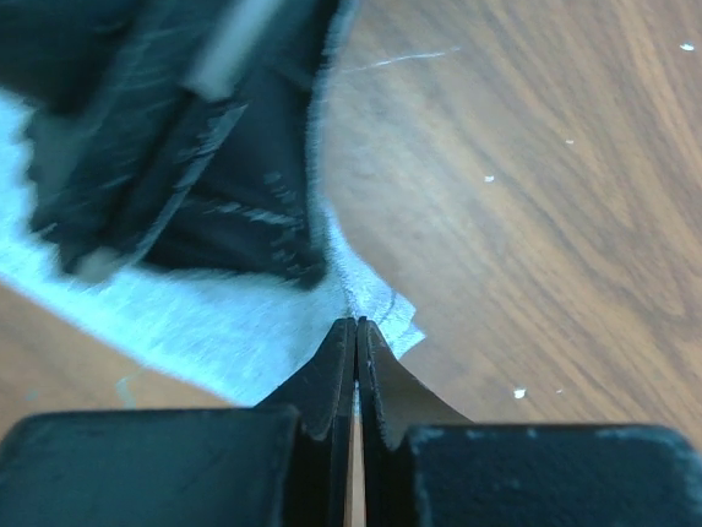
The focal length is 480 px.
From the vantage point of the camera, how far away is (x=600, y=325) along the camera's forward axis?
0.741ft

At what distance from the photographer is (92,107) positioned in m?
0.086

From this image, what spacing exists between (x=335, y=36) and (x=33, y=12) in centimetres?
5.9

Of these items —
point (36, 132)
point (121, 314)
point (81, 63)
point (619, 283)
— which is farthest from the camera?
point (619, 283)

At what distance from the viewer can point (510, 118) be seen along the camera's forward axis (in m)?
0.193

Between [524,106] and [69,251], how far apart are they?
0.560 ft

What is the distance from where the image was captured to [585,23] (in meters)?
0.187

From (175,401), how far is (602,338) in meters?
0.198

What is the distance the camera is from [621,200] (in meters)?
0.209

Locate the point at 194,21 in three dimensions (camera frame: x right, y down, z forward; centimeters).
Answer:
(-2.7, -4.1, 8.2)

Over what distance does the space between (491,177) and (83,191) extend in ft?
0.508

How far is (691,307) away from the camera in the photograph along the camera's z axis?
9.06 inches

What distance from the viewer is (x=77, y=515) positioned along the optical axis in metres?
0.030

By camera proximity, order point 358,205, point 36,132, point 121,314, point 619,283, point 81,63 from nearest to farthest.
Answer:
point 81,63
point 36,132
point 121,314
point 358,205
point 619,283

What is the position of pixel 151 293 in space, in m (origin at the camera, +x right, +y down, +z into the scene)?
(-0.071, 0.011, 0.173)

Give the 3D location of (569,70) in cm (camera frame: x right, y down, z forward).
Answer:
(8.7, -7.7, 19.1)

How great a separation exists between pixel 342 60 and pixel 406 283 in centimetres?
9.2

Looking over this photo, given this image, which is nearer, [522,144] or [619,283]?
[522,144]

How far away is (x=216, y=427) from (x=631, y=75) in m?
0.223

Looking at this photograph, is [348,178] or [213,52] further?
[348,178]

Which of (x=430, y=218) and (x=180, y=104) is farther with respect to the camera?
(x=430, y=218)

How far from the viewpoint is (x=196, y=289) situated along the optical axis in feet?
0.580

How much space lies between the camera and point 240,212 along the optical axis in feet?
0.451
